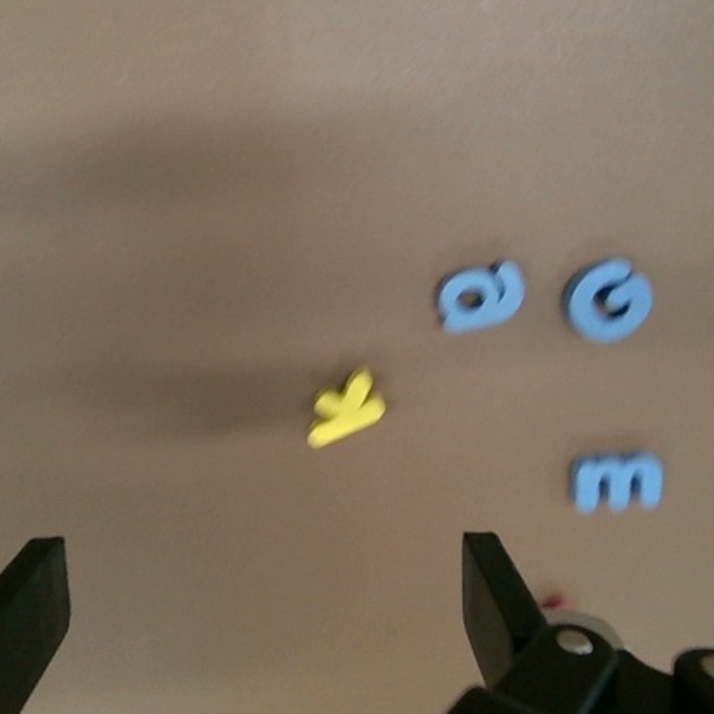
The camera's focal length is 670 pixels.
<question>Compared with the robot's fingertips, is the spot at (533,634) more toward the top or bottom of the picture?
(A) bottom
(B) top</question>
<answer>(A)</answer>
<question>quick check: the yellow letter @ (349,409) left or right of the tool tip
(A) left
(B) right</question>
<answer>(B)</answer>
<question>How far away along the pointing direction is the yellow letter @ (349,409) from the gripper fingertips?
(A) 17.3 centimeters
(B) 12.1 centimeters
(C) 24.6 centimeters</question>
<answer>(B)</answer>
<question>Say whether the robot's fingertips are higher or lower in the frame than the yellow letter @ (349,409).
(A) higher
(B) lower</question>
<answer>(B)</answer>
